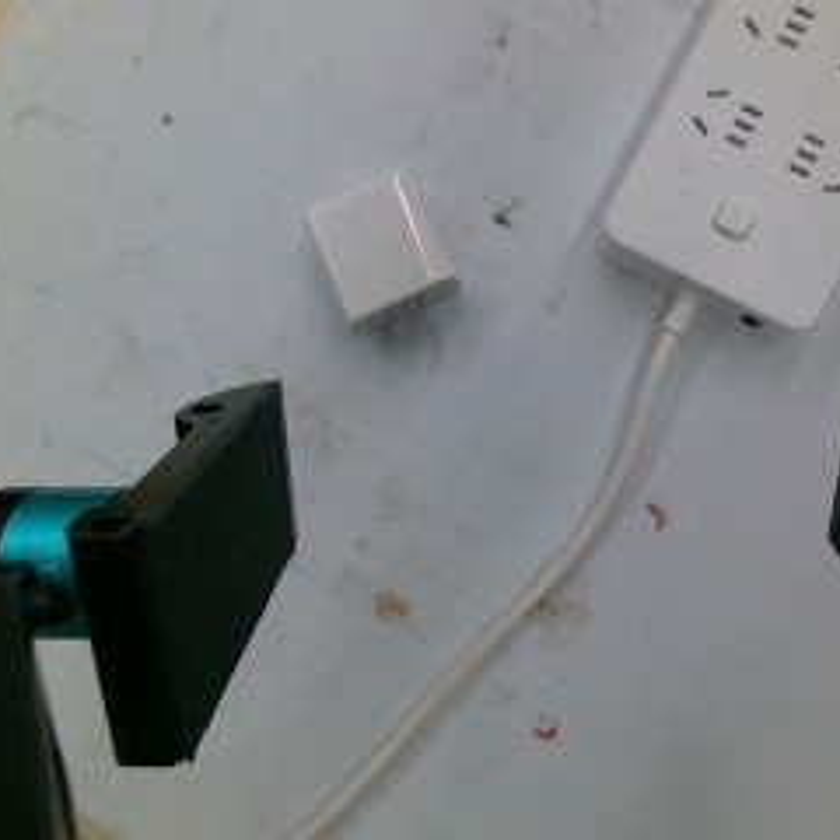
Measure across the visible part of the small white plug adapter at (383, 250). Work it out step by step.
True size ≈ 4.3 cm
Edge pixels: (329, 276), (431, 229)
Size in pixels = sqrt((431 - 329)^2 + (276 - 229)^2) = 112 px
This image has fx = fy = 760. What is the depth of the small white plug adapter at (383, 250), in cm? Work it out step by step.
Distance = focal length * true size / size in pixels = 760 * 4.3 / 112 = 29.2 cm
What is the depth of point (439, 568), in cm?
30.9
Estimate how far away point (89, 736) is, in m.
0.316
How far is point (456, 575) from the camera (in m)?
0.308
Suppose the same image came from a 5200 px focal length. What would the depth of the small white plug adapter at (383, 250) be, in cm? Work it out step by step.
Distance = focal length * true size / size in pixels = 5200 * 4.3 / 112 = 199.6 cm
